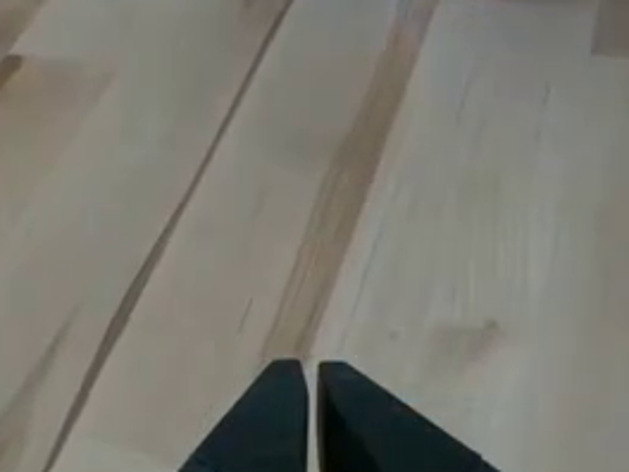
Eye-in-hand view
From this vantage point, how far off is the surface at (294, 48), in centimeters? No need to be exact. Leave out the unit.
23

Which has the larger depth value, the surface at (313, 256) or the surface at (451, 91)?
surface at (451, 91)

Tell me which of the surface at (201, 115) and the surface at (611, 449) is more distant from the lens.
surface at (201, 115)

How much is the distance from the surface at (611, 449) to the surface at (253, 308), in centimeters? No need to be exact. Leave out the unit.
8

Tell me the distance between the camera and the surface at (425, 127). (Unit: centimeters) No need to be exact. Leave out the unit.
20

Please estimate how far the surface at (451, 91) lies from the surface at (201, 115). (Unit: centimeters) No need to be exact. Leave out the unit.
7

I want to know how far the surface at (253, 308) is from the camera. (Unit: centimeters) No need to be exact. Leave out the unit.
17

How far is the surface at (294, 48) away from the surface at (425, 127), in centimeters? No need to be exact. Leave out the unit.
5

